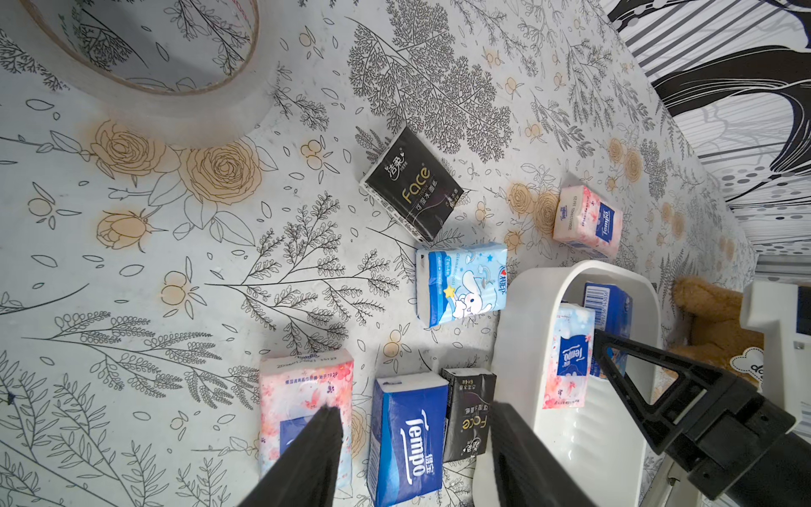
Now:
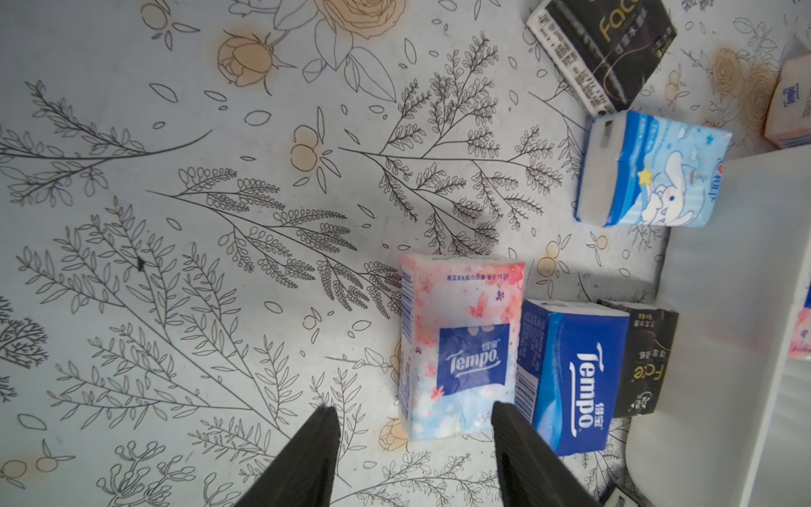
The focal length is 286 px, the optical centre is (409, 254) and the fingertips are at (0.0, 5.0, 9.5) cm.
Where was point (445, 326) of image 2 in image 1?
[284, 419]
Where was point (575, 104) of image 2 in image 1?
[405, 231]
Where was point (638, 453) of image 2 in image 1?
[477, 486]
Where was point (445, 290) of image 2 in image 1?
[284, 392]
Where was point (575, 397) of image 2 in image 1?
[408, 454]
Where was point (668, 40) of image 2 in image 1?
[456, 196]
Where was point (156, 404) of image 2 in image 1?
out of view
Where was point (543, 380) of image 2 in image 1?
[383, 444]
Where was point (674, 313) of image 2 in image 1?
[493, 376]
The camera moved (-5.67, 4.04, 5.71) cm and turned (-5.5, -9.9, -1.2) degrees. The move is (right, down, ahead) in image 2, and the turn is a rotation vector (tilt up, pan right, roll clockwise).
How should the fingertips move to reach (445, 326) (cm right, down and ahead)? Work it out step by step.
Same point in image 1: (284, 419)
Lens distortion: small
Without the rotation = (284, 419) rotated by (5.5, 9.9, 1.2) degrees = (341, 374)
Shift in x = 341 - 445 = -104 px
Pixels from centre = 341 - 409 = -68 px
Depth = (focal length × move right - pixels from centre × move ahead) / shift = (286 × (-5.67) - (-68) × 5.71) / (-104) = (-1621.62 - (-388.28)) / (-104) = -1233.34 / (-104) = 11.9 cm
Right of the camera ≈ 1.5 cm
Down from the camera ≈ 2.8 cm
Offset = (right, down, depth) - fingertips = (1.5, 2.8, 11.9) - (0.0, 5.0, 9.5) = (1.5, -2.2, 2.4) cm
If I closed now, would that point be between the fingertips? no
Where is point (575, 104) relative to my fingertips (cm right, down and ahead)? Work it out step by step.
Same point in image 1: (405, 231)
Lens distortion: small
Without the rotation = (405, 231) rotated by (5.5, 9.9, 1.2) degrees = (456, 203)
Shift in x = 456 - 575 = -119 px
Pixels from centre = 456 - 409 = 47 px
Depth = (focal length × move right - pixels from centre × move ahead) / shift = (286 × (-5.67) - 47 × 5.71) / (-119) = (-1621.62 - 268.37) / (-119) = -1889.99 / (-119) = 15.9 cm
Right of the camera ≈ 9.3 cm
Down from the camera ≈ -7.9 cm
Offset = (right, down, depth) - fingertips = (9.3, -7.9, 15.9) - (0.0, 5.0, 9.5) = (9.3, -12.9, 6.4) cm
If I closed now, would that point be between the fingertips? no
